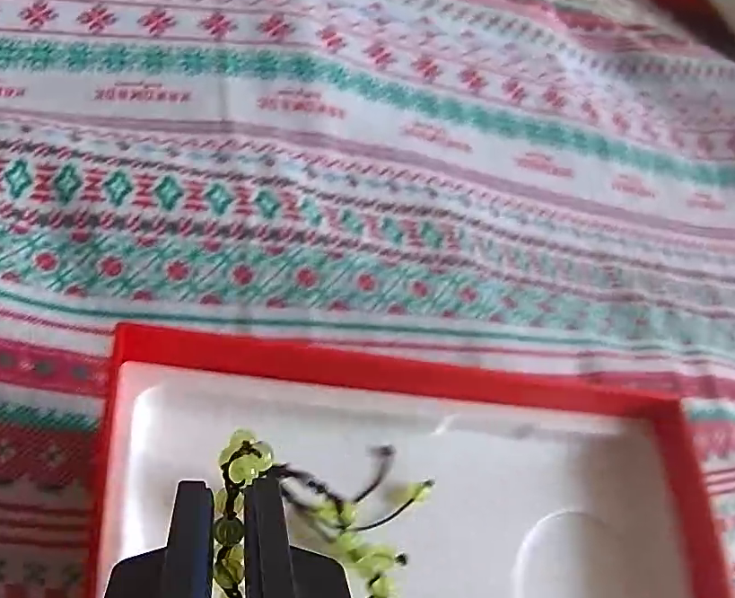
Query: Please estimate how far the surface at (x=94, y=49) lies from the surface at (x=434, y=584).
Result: 23.9 centimeters
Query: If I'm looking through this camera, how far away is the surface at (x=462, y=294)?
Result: 25.0 centimeters
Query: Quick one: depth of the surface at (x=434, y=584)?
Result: 15.0 centimeters
